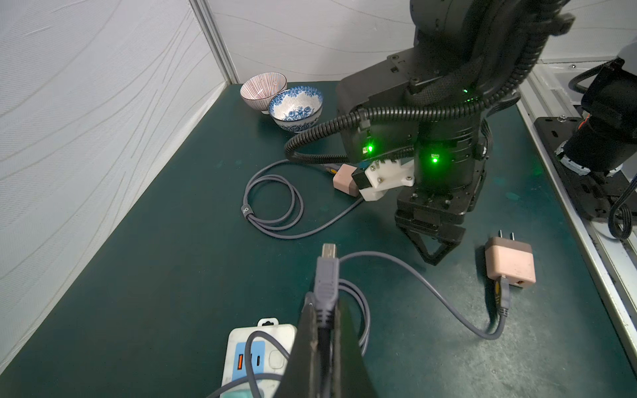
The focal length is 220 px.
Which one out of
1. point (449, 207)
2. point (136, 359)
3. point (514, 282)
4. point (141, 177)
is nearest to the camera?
point (449, 207)

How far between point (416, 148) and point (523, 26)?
0.303 feet

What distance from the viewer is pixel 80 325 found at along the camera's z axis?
322mm

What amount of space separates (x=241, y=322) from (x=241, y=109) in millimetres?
485

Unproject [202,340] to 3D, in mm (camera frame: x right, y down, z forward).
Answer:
(-144, 179, 286)

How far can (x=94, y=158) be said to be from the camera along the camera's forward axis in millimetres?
400

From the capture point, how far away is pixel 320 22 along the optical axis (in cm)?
55.4

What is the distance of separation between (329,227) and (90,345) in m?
0.364

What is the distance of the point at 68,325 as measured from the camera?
32.6 cm

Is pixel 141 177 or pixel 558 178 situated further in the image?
pixel 141 177

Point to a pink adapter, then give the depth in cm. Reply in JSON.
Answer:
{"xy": [510, 262], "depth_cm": 25.8}

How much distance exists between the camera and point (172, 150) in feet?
1.769

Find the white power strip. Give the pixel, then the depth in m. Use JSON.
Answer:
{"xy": [238, 354], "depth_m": 0.244}

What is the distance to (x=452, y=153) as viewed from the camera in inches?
7.42

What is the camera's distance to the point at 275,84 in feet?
1.826

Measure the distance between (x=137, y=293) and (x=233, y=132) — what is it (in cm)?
35.1

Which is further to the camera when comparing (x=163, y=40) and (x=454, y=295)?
(x=163, y=40)

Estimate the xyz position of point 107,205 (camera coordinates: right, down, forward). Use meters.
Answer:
(-0.395, 0.023, 0.424)

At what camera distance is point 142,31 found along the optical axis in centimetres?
45.9
